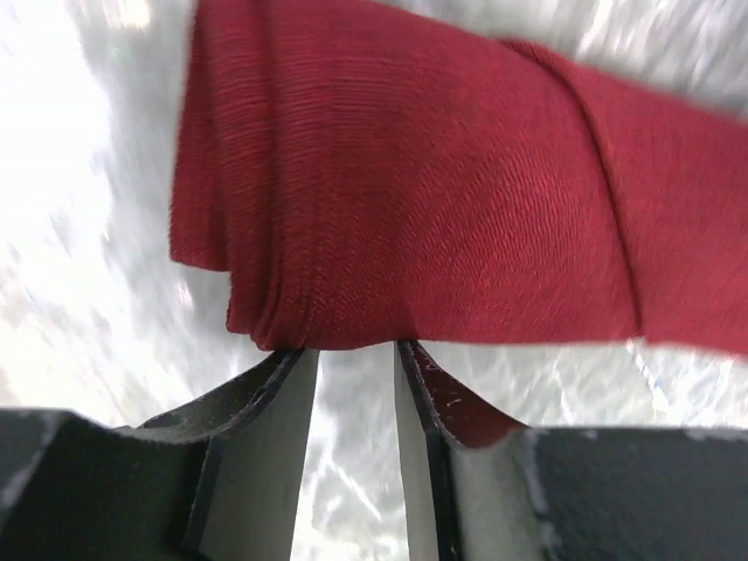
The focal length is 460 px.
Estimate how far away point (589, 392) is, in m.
0.216
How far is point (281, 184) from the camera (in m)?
0.112
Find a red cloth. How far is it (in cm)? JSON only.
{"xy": [395, 174], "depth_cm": 11.8}
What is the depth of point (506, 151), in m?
0.121
